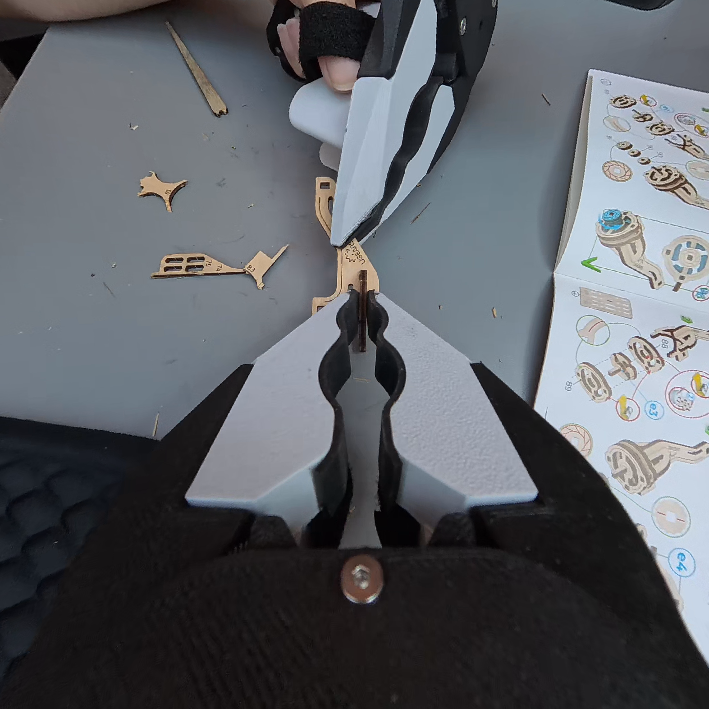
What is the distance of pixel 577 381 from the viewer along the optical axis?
0.159 meters

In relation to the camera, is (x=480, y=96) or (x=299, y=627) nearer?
(x=299, y=627)

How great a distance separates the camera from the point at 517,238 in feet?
0.611

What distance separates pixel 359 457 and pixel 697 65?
0.321 m

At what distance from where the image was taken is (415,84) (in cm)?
14.1

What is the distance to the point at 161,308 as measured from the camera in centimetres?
18.6

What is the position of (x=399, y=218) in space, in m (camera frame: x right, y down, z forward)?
(0.025, -0.075, 0.193)

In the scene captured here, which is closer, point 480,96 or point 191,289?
point 191,289

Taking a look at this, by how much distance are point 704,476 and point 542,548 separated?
147 mm

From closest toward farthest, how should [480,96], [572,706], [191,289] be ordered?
[572,706] < [191,289] < [480,96]

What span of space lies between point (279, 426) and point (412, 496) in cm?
3.1

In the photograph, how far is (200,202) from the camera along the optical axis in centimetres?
20.2

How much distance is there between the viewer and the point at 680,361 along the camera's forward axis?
157 millimetres

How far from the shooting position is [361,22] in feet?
0.449

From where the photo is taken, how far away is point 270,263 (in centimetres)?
18.5

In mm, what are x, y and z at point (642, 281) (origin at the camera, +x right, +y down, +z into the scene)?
(141, -36, 170)

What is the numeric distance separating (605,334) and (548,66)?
0.185 m

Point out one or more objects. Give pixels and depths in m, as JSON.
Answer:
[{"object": "thin stick", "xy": [198, 71], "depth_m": 0.223}, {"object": "open instruction booklet", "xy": [685, 315], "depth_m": 0.167}, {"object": "grey table", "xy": [75, 315], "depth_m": 0.187}]
